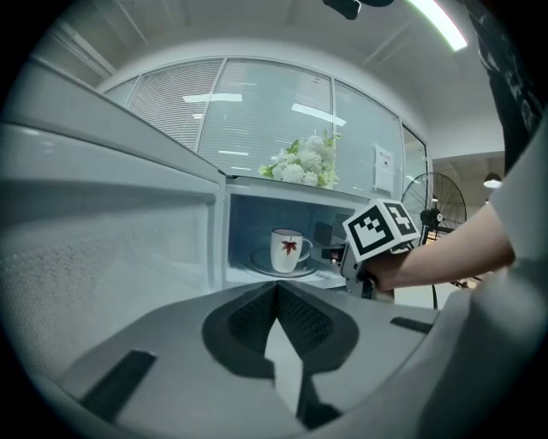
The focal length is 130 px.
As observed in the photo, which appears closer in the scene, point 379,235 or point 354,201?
point 379,235

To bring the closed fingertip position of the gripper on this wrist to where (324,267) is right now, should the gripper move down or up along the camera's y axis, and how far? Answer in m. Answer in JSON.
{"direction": "down", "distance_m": 0.085}

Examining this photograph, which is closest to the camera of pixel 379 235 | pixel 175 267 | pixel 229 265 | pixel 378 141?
pixel 175 267

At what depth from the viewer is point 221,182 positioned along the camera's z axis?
7.22 inches

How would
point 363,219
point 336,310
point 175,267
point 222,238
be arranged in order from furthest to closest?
point 222,238
point 363,219
point 175,267
point 336,310

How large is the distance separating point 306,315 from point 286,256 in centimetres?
21.0

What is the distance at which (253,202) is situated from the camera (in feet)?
1.581

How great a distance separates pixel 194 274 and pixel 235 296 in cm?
10.9

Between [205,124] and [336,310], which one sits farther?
[205,124]

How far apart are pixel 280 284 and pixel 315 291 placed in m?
0.029

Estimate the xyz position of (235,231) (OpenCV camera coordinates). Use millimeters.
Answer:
(-152, 51, 478)

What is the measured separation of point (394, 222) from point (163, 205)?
239 millimetres

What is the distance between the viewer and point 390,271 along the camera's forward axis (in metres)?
0.143

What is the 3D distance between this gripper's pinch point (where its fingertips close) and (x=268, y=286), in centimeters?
2.0

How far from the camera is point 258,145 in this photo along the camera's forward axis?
875mm

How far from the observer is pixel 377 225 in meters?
0.139

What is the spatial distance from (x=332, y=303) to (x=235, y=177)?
0.733 ft

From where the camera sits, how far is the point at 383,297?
15.4 cm

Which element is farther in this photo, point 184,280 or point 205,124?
point 205,124

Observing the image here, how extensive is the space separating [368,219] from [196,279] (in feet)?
0.805

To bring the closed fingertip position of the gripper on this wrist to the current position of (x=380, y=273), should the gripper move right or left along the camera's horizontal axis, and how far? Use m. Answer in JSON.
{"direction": "right", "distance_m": 0.146}

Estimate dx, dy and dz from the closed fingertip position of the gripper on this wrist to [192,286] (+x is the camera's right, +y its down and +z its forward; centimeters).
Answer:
(-11.4, 3.4, 2.8)

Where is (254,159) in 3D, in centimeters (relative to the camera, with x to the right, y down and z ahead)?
(-14.7, -43.4, 88.6)

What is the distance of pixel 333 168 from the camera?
0.908 feet

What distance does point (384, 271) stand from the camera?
147 millimetres

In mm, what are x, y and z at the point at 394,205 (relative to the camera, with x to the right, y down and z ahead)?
(170, -19, 145)

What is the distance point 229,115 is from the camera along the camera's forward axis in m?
0.813
